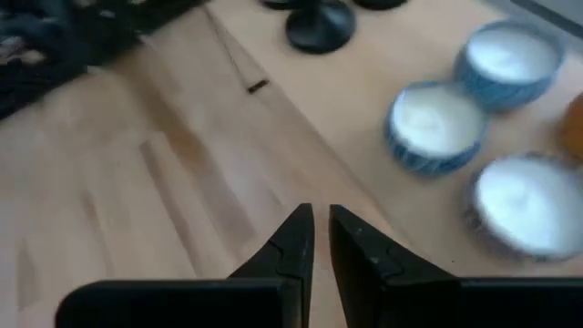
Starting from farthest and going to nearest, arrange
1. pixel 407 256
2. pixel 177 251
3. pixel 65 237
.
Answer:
pixel 65 237 > pixel 177 251 > pixel 407 256

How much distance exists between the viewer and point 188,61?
1.649 ft

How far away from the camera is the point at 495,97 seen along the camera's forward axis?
196mm

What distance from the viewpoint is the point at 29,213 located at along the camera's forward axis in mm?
421

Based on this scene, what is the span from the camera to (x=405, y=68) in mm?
244

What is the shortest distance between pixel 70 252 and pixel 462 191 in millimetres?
463

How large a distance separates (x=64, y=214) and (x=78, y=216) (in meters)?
0.024

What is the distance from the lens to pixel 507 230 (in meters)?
0.151

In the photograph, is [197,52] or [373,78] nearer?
[373,78]

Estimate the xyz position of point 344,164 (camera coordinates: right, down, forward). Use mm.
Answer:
(36, 0, 218)

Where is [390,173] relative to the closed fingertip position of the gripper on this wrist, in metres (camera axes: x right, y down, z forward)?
(0.056, -0.012, 0.100)

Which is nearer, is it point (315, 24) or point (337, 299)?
point (315, 24)

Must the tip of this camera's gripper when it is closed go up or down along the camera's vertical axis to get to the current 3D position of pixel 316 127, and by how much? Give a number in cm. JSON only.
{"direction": "up", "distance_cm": 4.9}

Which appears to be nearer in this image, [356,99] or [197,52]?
[356,99]

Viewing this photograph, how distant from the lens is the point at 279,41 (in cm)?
28.2

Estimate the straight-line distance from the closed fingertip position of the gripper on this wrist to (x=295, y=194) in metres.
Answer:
0.264

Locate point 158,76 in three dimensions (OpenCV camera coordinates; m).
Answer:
(-0.237, -0.151, 0.499)

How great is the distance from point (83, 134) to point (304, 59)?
16.08 inches

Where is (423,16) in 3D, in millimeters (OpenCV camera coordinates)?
(114, -133, 263)

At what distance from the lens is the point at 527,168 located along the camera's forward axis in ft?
0.539

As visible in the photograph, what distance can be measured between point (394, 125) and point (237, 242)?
0.251 m

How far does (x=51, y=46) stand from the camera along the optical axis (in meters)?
0.335

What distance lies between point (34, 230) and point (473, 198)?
20.99 inches

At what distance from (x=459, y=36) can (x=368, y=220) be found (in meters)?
0.207

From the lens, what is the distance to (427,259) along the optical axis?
182 millimetres

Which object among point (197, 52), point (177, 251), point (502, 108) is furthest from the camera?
point (197, 52)

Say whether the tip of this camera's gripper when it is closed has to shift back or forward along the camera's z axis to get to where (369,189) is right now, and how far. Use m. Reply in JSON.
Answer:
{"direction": "forward", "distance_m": 0.098}
